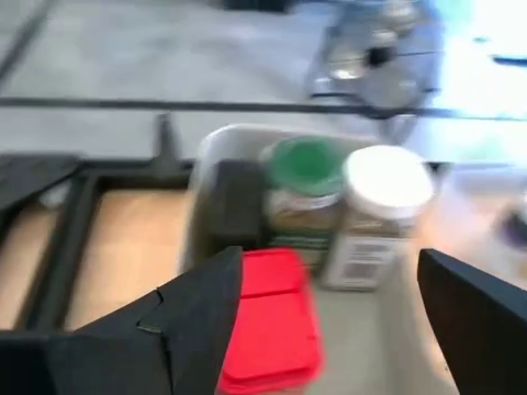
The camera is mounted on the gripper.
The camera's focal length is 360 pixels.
1. A tool is carried from the green-lidded spice jar at (x=304, y=160) straight over to the little spice jar at (x=387, y=171). Does it head left or right in the picture?
A. right B. left
A.
2. If this photo were cropped to just its left half, would most of the little spice jar at (x=387, y=171) survive the crop?
A. no B. yes
A.
